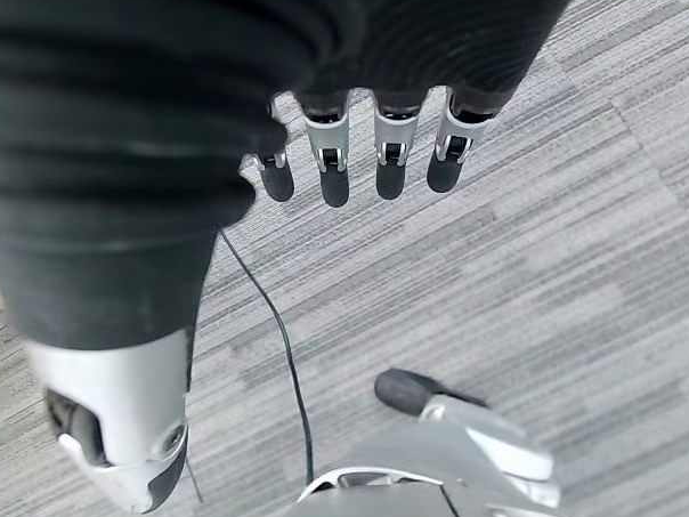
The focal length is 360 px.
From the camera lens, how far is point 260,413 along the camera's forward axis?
0.579m

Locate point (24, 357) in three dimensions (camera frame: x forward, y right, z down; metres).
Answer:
(0.664, -0.636, 0.197)

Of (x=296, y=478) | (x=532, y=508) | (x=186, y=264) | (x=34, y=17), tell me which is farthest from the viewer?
(x=296, y=478)

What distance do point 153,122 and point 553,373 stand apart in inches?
25.34

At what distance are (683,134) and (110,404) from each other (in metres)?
0.810

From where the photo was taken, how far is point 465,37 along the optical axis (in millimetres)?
70

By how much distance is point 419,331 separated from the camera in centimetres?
58.3

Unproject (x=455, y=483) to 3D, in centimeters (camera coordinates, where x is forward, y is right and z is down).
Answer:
(22.3, 6.9, 14.0)

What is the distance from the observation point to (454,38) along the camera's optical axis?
6.9 cm

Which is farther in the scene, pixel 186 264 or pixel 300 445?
pixel 300 445

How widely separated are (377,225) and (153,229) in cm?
56.2

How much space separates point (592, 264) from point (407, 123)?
56.3cm

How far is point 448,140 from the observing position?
0.484 ft

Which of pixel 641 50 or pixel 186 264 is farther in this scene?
pixel 641 50

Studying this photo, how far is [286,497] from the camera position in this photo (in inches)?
21.89

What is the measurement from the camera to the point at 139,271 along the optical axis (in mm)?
59

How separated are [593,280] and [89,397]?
2.172 feet

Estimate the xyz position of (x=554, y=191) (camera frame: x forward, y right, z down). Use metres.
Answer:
(0.598, 0.331, -0.105)

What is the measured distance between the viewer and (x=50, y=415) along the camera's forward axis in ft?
0.287

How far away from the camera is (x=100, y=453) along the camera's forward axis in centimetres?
9.0

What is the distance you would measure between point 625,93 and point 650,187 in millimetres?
159

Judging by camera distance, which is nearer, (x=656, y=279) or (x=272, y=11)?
(x=272, y=11)

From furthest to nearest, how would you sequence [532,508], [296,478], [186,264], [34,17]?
[296,478]
[532,508]
[186,264]
[34,17]
